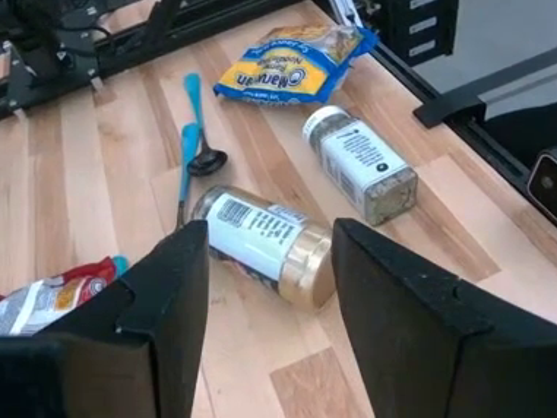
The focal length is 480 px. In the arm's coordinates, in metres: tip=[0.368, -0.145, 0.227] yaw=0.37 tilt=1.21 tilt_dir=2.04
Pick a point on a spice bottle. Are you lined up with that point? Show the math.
Spice bottle: pixel (265, 237)
Going straight down, the gripper lands: below the image
Error right in the image ≈ -0.033 m
Error up in the image ≈ 0.141 m
Image right, in the arm's axes = (cos(yaw), sin(yaw)) = (cos(0.37), sin(0.37)) = (0.932, 0.362)
Image up, in the arm's axes = (-sin(yaw), cos(yaw)) = (-0.362, 0.932)
Move = error right · image right + error up · image up = -0.033 · (0.932, 0.362) + 0.141 · (-0.362, 0.932) = (-0.082, 0.119) m
New position = tip + move = (0.368, -0.145) + (-0.082, 0.119) = (0.286, -0.026) m
Length of the move = √((-0.082)² + 0.119²) = 0.145 m
Lined up (within 0.02 m)? 0.145 ≥ 0.02, so no
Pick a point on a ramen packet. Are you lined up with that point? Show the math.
Ramen packet: pixel (291, 69)
Going straight down, the gripper lands: below the image
Error right in the image ≈ 0.004 m
Error up in the image ≈ 0.348 m
Image right, in the arm's axes = (cos(yaw), sin(yaw)) = (cos(0.37), sin(0.37)) = (0.932, 0.362)
Image up, in the arm's axes = (-sin(yaw), cos(yaw)) = (-0.362, 0.932)
Move = error right · image right + error up · image up = 0.004 · (0.932, 0.362) + 0.348 · (-0.362, 0.932) = (-0.122, 0.326) m
New position = tip + move = (0.368, -0.145) + (-0.122, 0.326) = (0.246, 0.181) m
Length of the move = √((-0.122)² + 0.326²) = 0.348 m
Lined up (within 0.02 m)? 0.348 ≥ 0.02, so no
